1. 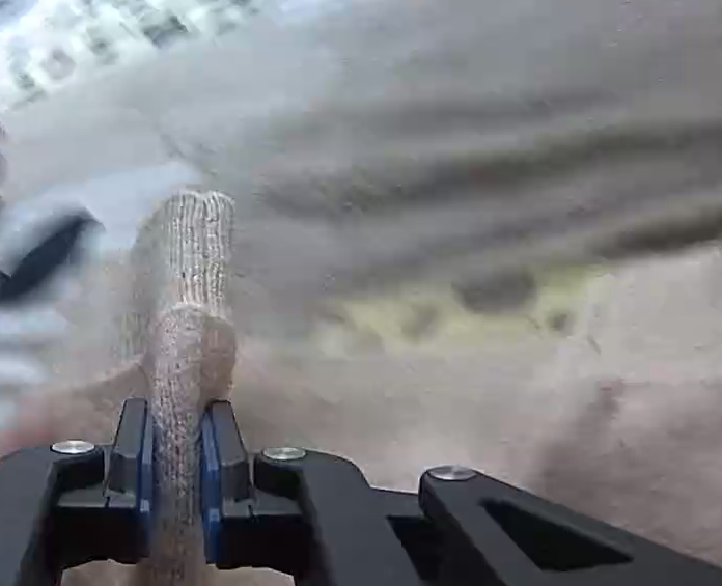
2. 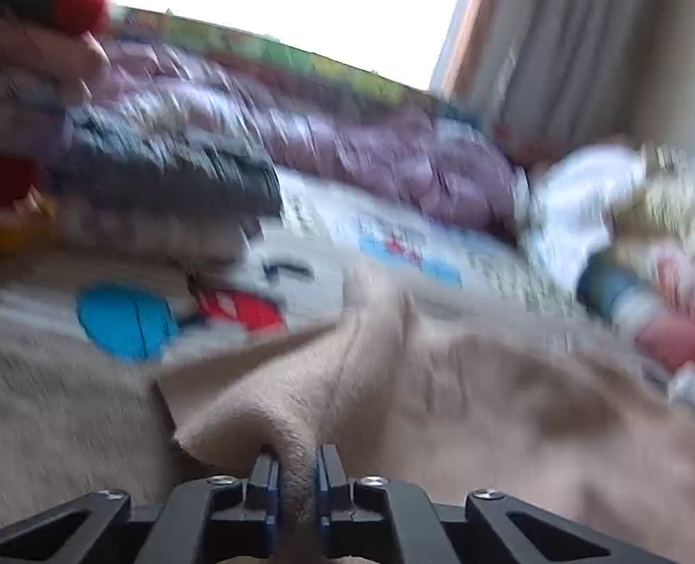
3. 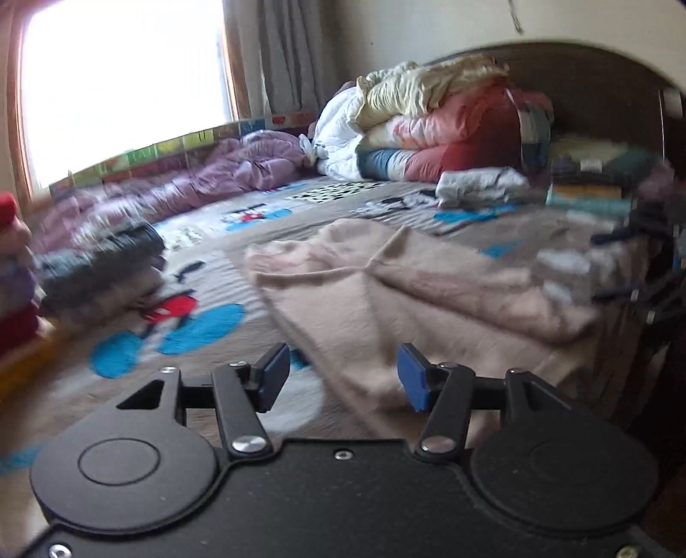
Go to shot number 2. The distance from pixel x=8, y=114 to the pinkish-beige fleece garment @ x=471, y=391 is forty-three centimetres.
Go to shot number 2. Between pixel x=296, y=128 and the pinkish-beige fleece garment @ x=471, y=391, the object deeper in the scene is pixel x=296, y=128.
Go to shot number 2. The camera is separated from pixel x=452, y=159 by one hundred seventy-one centimetres.
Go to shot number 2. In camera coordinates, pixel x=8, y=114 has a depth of thirty-two centimetres.
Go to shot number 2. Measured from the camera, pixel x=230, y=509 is ten centimetres away.
